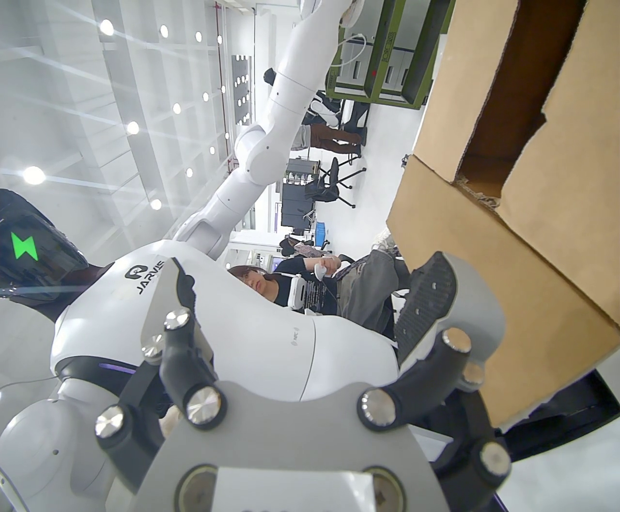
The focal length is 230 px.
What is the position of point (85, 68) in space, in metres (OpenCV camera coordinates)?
(-2.771, -2.293, 2.602)

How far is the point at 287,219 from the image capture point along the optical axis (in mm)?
5042

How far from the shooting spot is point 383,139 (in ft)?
8.01

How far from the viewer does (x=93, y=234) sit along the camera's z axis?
9.898ft

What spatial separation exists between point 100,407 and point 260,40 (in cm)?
665.1

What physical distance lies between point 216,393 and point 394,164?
7.957ft

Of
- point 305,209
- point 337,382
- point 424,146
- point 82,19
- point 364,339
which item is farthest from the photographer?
point 305,209

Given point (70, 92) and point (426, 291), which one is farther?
point (70, 92)

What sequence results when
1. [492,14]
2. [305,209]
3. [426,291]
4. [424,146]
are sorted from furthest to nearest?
[305,209], [424,146], [492,14], [426,291]

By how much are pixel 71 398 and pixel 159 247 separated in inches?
10.31

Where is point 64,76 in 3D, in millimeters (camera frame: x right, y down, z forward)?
(-2840, -2044, 2391)

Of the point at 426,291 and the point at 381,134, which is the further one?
the point at 381,134

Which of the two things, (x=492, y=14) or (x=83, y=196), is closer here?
(x=492, y=14)

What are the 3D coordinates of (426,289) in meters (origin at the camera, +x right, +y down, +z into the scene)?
(0.049, 0.016, 0.090)

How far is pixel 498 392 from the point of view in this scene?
0.512 ft

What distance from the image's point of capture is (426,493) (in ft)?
0.14

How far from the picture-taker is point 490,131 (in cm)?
32.0

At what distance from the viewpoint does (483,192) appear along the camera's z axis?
20.9cm

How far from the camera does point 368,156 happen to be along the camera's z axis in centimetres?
285.6

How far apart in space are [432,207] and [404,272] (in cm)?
69.6

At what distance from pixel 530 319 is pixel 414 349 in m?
0.12

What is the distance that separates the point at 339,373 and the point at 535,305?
36.1cm

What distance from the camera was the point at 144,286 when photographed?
0.36 metres
